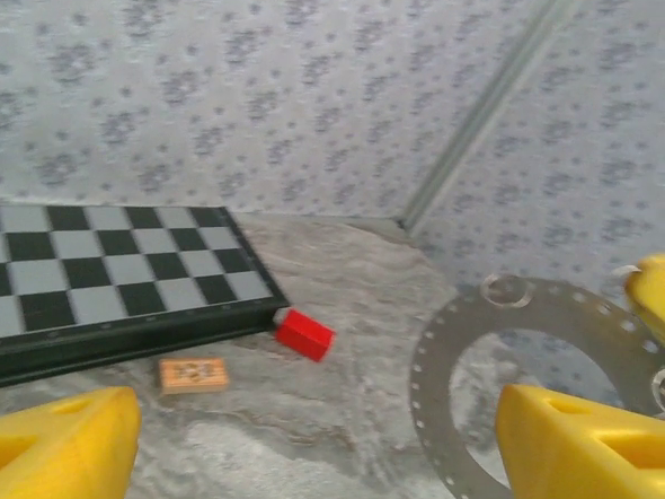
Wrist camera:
Input: Which statement about distance from the camera is true: the grey perforated disc is nearer or the red block at pixel x=302, y=334 is nearer?
1) the red block is nearer
2) the grey perforated disc is nearer
Output: 2
Input: Suppose a radar at the camera lens pinged once. Would the echo off the grey perforated disc arrive before the echo off the red block at pixel x=302, y=334?
1) no
2) yes
Output: 2
Input: If the grey perforated disc tows the red block at pixel x=302, y=334 behind it, which way is the pair heading in the image, left or right?
1) right
2) left
Output: 1
Input: Drawing a vertical line through the red block at pixel x=302, y=334, how many of the grey perforated disc and the red block at pixel x=302, y=334 lie strictly to its right in the picture: none or one?
1) none
2) one
Output: 2
